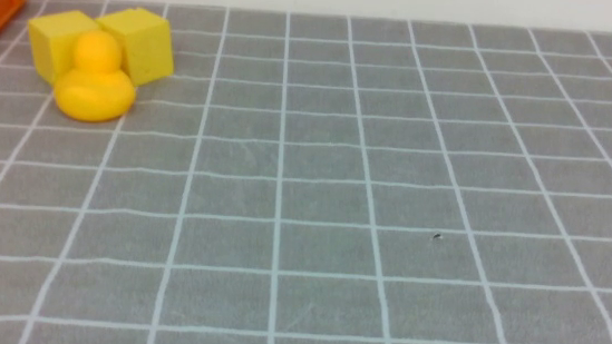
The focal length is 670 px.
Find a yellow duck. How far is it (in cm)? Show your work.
Location: (95, 92)
Edge pixels: (80, 119), (118, 45)
Apparent size = sqrt((118 - 80)^2 + (119 - 45)^2) = 83 px
Real size ≈ 5.5 cm
Distance from the camera = focal length * real size / apparent size = 670 * 5.5 / 83 = 44.4 cm
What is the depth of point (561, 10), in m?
0.58
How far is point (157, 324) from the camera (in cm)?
29.5
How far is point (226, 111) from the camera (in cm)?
44.6
